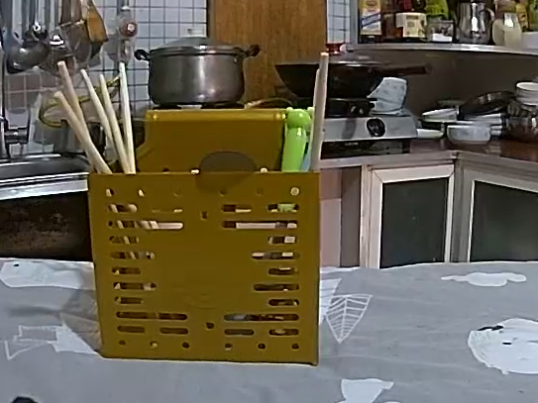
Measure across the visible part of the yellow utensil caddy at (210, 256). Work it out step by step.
True span ≈ 15.0 cm
Edge pixels: (92, 253), (319, 259)
Span in the image = sqrt((319 - 92)^2 + (259 - 253)^2) = 227 px
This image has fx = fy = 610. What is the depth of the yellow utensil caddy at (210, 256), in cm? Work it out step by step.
Depth = focal length * true span / span in the image = 610 * 15.0 / 227 = 40.3 cm
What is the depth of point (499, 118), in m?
2.010
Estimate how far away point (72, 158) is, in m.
1.471
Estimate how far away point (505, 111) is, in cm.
206.0
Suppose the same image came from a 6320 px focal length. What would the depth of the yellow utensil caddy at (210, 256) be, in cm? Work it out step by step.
Depth = focal length * true span / span in the image = 6320 * 15.0 / 227 = 417.6 cm
